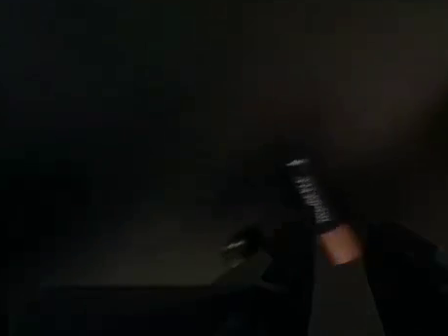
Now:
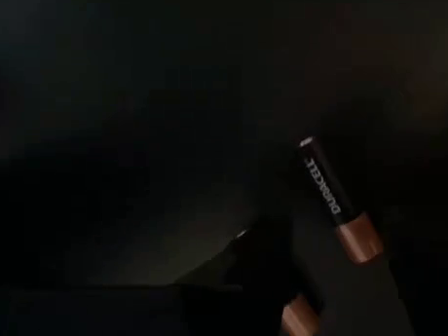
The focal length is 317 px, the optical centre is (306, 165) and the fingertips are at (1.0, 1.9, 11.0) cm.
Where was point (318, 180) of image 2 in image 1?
[309, 193]
